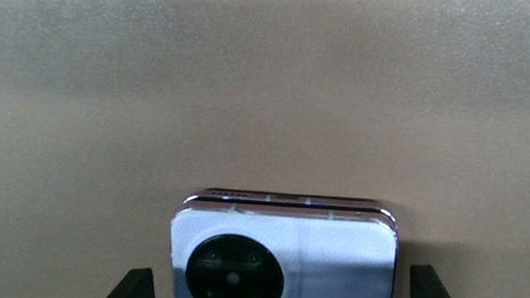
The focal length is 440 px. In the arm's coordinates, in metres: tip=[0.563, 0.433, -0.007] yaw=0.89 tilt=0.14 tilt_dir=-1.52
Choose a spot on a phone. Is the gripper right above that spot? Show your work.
Phone: pixel (284, 288)
Going straight down, the gripper lands at: (283, 273)
Error right in the picture ≈ 0.004 m
Error up in the picture ≈ 0.007 m, after correcting for the viewing angle (in raw pixels, the point is below the landing spot)
Picture right, in the arm's axes = (cos(yaw), sin(yaw)) = (cos(0.89), sin(0.89)) = (0.629, 0.777)
Picture up, in the arm's axes = (-sin(yaw), cos(yaw)) = (-0.777, 0.629)
Move = error right × picture right + error up × picture up = 0.004 × (0.629, 0.777) + 0.007 × (-0.777, 0.629) = (-0.003, 0.008) m
Target = tip + move = (0.563, 0.433) + (-0.003, 0.008) = (0.560, 0.441) m
Distance to move = √((-0.003)² + 0.008²) = 0.009 m
Lined up (within 0.02 m)? 0.009 < 0.02, so yes
